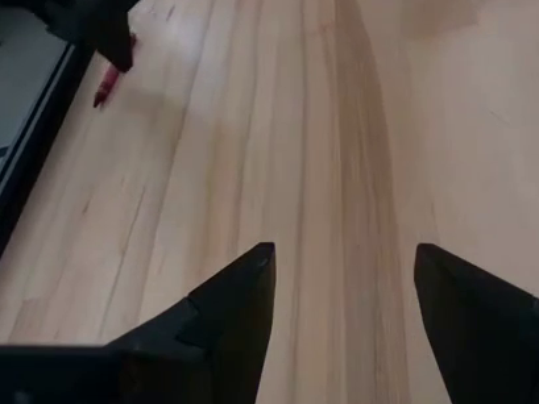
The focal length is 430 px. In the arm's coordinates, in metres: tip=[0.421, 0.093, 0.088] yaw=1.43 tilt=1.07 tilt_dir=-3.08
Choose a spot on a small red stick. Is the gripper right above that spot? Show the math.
Small red stick: pixel (106, 86)
Where the gripper would land: (411, 363)
Offset right in the image ≈ -0.226 m
Offset up in the image ≈ 0.253 m
Image right, in the arm's axes = (cos(yaw), sin(yaw)) = (cos(1.43), sin(1.43)) = (0.140, 0.990)
Image up, in the arm's axes = (-sin(yaw), cos(yaw)) = (-0.990, 0.140)
Move = offset right * image right + offset up * image up = -0.226 * (0.140, 0.990) + 0.253 * (-0.990, 0.140) = (-0.282, -0.188) m
Target = tip + move = (0.421, 0.093) + (-0.282, -0.188) = (0.139, -0.095) m
Distance to move = sqrt((-0.282)^2 + (-0.188)^2) = 0.339 m
Lined up (within 0.02 m)? 0.339 >= 0.02, so no
